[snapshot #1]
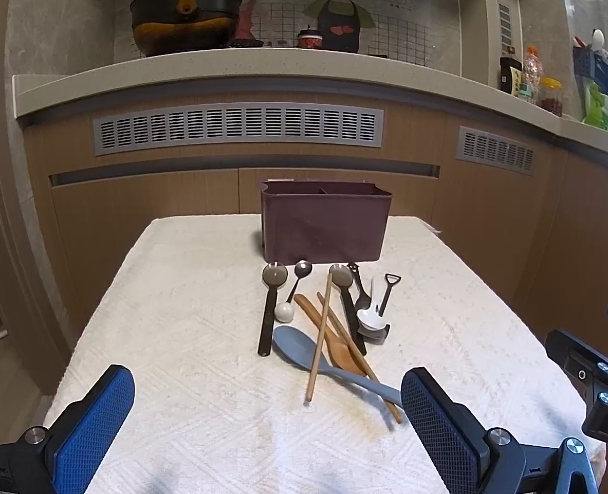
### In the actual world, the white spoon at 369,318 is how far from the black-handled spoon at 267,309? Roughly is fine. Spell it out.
Eleven centimetres

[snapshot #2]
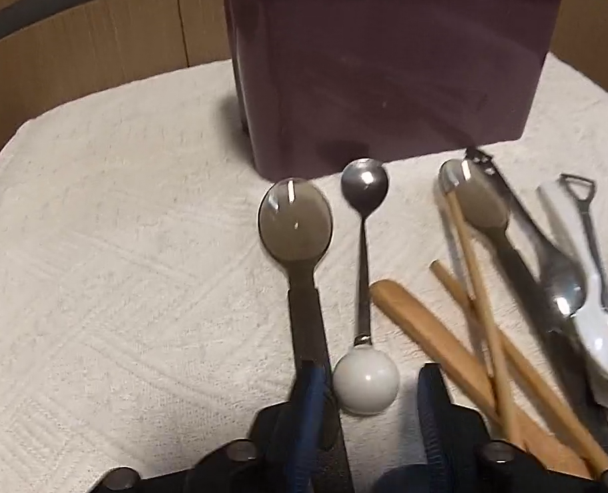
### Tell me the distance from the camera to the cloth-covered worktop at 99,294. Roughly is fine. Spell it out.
Seventeen centimetres

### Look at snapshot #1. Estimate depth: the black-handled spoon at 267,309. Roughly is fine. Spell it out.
Thirty-five centimetres

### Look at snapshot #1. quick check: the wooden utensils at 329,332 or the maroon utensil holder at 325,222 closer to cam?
The wooden utensils

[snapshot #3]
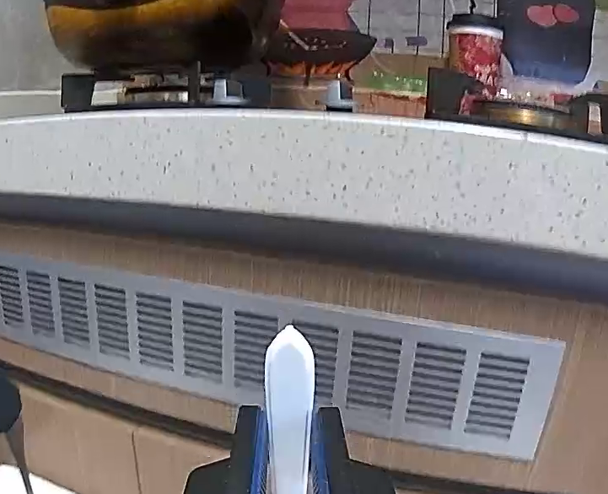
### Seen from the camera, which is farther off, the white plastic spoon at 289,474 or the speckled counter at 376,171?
The speckled counter

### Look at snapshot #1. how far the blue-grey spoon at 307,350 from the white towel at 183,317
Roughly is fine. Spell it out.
Fifteen centimetres

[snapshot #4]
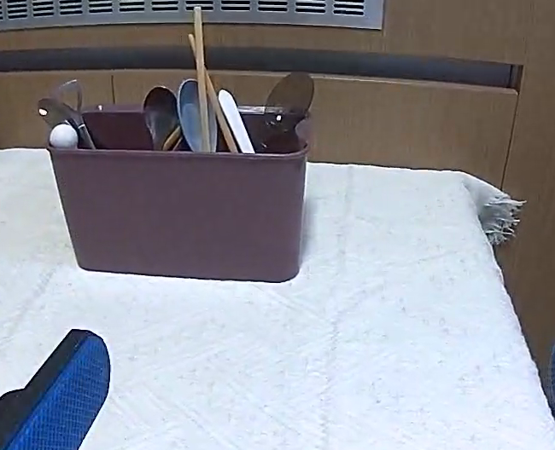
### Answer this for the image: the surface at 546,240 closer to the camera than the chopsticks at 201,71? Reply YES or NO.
NO

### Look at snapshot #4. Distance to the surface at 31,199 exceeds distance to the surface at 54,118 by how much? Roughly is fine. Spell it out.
Thirteen centimetres

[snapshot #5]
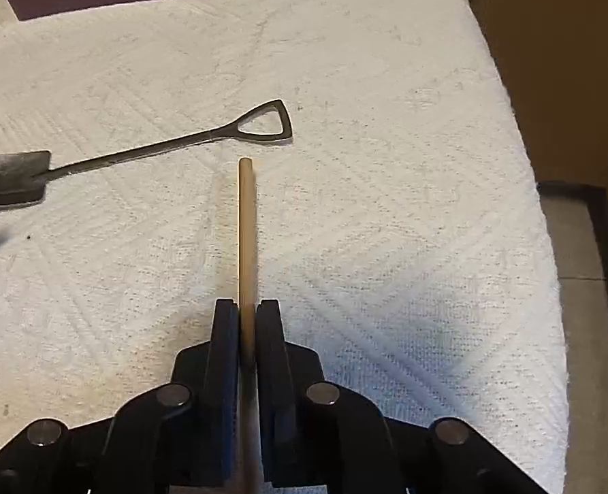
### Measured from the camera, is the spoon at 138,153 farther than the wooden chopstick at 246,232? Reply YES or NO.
YES

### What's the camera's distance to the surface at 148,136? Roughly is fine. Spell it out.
Seventeen centimetres

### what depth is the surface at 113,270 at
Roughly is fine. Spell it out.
Fourteen centimetres

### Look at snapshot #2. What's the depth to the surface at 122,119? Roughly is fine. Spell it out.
Twenty-nine centimetres

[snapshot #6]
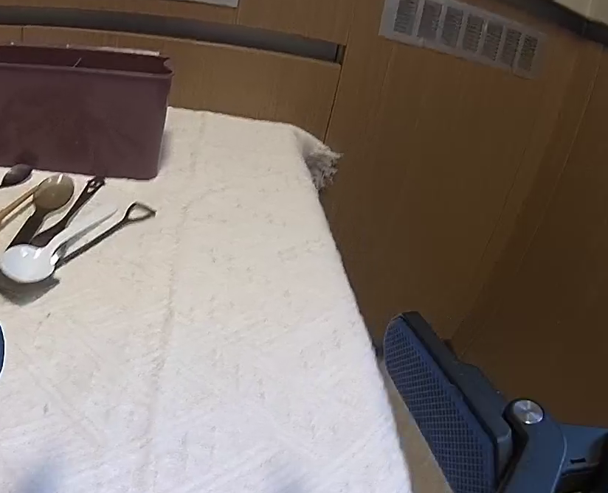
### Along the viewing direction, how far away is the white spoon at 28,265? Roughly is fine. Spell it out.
Twenty-six centimetres

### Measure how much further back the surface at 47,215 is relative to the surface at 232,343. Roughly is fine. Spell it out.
Four centimetres

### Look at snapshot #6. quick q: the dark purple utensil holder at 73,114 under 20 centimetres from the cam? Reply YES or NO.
NO

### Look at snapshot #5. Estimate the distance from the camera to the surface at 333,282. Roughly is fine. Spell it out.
Fourteen centimetres

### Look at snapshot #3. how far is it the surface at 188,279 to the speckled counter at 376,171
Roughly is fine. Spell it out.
Fourteen centimetres

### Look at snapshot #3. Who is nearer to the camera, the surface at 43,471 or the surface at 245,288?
The surface at 245,288

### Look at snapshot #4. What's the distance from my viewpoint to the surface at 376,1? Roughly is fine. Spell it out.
Forty-seven centimetres

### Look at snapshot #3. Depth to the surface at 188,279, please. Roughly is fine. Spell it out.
Thirty-three centimetres

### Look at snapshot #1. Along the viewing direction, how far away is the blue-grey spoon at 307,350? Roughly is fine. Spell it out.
Twenty-nine centimetres

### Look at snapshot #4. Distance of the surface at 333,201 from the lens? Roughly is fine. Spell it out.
Forty-nine centimetres

